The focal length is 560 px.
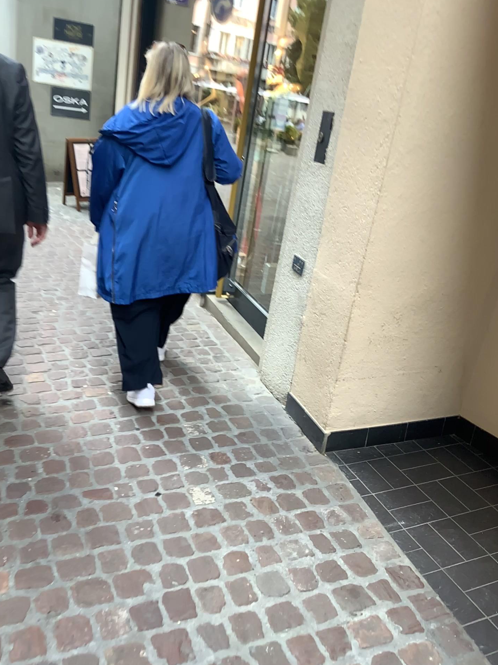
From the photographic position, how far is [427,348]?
94.4 inches

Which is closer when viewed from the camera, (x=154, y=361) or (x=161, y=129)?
(x=161, y=129)

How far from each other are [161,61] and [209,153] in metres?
0.41

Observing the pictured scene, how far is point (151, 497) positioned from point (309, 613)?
0.68 metres

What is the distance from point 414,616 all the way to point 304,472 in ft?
2.37

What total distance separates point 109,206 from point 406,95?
4.22 ft

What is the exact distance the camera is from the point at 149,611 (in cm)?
154

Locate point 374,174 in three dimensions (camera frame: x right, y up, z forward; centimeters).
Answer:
(47, 58, 207)

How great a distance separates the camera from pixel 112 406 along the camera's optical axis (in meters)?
2.58

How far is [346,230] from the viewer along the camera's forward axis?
2.27 m

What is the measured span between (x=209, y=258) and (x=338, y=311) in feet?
2.18

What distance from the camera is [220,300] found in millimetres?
4024

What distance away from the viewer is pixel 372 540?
1.91 meters

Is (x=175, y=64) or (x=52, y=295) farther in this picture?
(x=52, y=295)

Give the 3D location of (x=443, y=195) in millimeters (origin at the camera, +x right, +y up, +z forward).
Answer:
(728, 512, 2095)

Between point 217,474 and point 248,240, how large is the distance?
204 centimetres

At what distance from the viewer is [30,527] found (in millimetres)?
1794

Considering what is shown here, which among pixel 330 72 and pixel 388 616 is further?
pixel 330 72

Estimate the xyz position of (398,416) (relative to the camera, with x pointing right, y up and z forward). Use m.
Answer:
(0.67, -0.38, 2.51)

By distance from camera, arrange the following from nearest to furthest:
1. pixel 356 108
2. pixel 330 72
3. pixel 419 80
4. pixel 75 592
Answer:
pixel 75 592 → pixel 419 80 → pixel 356 108 → pixel 330 72

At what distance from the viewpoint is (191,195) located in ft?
7.98

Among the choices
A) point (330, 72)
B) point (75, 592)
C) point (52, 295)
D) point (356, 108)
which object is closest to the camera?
point (75, 592)

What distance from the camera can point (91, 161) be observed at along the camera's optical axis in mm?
2444
